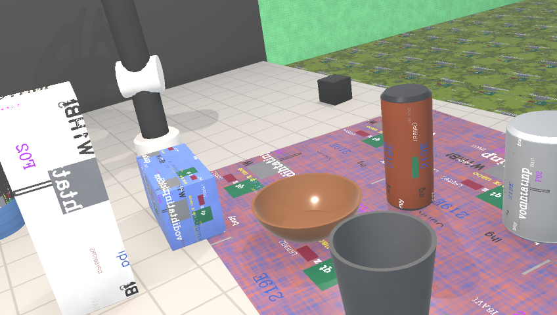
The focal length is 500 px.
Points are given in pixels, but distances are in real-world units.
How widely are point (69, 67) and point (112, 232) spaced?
0.73 metres

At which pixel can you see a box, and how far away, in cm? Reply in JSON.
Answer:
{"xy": [181, 195], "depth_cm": 53.8}

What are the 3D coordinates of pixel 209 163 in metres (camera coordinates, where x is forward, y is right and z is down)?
(0.766, -0.106, 0.009)

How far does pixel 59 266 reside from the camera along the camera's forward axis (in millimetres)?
450

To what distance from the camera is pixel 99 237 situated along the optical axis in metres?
0.46

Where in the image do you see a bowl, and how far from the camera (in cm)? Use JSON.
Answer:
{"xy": [306, 205], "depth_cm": 59.0}

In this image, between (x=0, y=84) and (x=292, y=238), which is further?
(x=0, y=84)

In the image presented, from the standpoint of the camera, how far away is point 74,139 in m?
0.42

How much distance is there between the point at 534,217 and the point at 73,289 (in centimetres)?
43.2

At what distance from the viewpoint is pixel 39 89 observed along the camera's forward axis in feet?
1.49

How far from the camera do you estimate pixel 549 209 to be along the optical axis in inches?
17.96

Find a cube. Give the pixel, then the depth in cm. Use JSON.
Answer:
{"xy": [335, 89], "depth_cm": 91.5}

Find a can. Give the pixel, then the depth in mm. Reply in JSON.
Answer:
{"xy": [408, 146], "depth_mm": 526}

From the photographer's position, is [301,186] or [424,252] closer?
[424,252]

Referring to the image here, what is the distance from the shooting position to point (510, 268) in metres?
0.45

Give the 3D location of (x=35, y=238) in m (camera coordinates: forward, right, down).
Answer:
(0.433, -0.210, 0.070)

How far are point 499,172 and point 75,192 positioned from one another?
481 millimetres

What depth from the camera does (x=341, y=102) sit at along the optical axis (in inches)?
36.67

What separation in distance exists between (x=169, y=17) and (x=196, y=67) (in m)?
0.14

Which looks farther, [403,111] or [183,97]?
[183,97]

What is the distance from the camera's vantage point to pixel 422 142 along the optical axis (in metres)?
0.53
